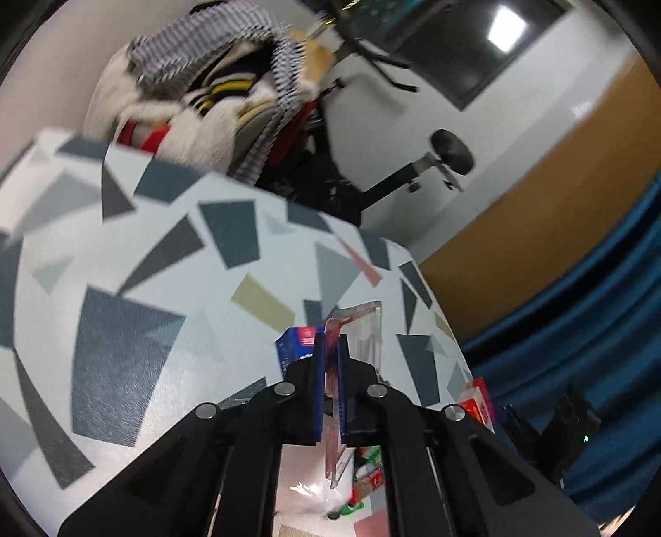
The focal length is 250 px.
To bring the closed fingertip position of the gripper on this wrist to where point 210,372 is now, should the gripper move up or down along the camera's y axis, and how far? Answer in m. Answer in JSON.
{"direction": "down", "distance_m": 0.061}

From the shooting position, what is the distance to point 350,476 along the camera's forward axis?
0.176 meters

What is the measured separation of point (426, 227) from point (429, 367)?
0.933 meters

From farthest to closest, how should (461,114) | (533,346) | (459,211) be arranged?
(459,211) → (461,114) → (533,346)

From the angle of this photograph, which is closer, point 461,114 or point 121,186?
point 121,186

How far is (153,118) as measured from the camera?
42.2 centimetres

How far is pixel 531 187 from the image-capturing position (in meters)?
0.471

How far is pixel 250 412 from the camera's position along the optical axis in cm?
6.7

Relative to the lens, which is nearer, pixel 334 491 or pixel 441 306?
pixel 334 491

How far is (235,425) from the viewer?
0.219 feet

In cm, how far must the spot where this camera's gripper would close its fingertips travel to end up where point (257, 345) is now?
16.3

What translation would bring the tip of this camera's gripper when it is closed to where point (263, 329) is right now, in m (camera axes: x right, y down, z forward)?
(-0.075, 0.028, 0.154)

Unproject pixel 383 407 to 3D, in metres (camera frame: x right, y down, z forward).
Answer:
(0.017, 0.042, 0.071)

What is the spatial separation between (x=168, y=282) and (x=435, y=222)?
47.46 inches

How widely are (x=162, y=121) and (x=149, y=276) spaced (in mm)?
479

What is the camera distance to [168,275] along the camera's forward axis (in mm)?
245

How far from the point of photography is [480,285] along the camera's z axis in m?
0.651

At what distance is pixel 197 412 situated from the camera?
0.064 meters

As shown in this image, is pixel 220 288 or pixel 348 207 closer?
pixel 220 288

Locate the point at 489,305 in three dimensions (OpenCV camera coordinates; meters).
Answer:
(0.491, 0.094, 0.661)

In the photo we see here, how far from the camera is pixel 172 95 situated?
454 millimetres

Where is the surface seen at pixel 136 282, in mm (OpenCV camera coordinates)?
(-204, 9, 213)

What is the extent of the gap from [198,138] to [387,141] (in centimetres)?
92.8

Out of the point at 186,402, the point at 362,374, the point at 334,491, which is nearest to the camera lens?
the point at 362,374

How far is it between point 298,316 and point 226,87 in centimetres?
54.0

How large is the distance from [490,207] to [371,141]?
74.8cm

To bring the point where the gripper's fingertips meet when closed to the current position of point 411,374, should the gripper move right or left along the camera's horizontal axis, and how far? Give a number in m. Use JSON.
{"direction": "right", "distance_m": 0.138}
